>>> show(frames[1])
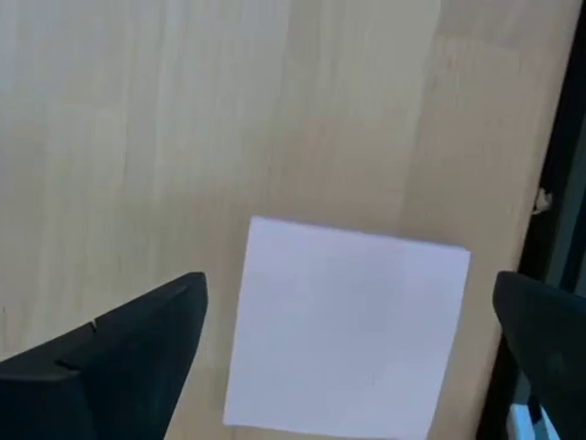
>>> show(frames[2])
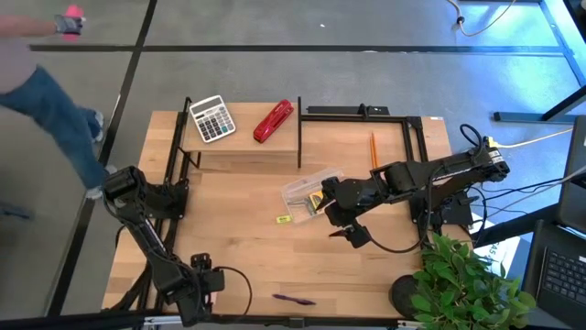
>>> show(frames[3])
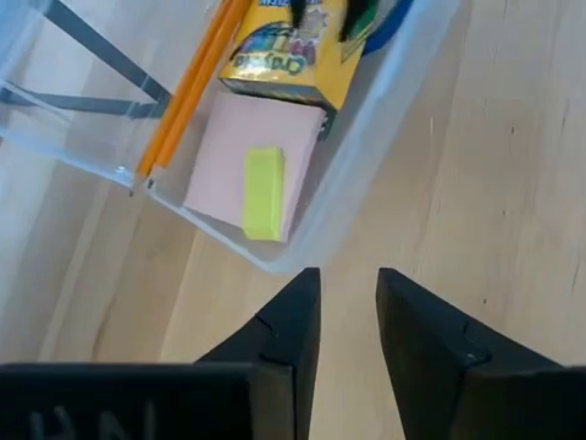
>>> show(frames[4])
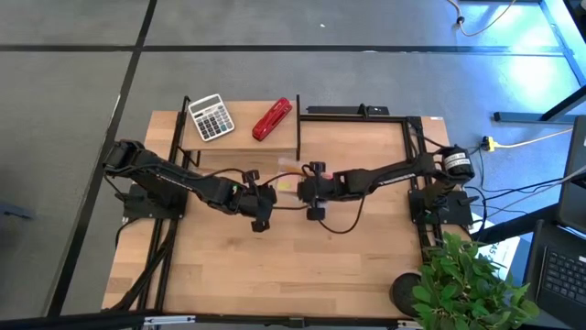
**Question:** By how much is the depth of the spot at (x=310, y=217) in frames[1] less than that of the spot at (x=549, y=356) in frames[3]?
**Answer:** 4.6 cm

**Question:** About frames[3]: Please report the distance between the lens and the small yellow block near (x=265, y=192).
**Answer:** 22.5 cm

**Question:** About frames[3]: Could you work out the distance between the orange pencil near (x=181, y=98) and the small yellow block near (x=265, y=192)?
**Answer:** 7.5 cm

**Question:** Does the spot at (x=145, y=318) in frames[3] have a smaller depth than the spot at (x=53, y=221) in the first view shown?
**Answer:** no

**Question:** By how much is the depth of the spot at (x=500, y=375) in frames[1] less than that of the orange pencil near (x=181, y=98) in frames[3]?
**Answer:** 8.5 cm

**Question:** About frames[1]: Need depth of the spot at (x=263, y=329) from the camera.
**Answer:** 13.6 cm

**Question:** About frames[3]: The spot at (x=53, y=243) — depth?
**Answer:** 29.0 cm

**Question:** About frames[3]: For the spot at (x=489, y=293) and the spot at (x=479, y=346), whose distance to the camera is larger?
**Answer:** the spot at (x=489, y=293)

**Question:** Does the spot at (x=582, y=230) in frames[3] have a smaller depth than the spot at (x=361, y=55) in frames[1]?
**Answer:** no

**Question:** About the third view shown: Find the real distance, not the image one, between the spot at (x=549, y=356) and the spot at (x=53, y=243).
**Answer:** 31.7 cm

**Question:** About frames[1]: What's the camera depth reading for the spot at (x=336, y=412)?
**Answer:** 14.3 cm

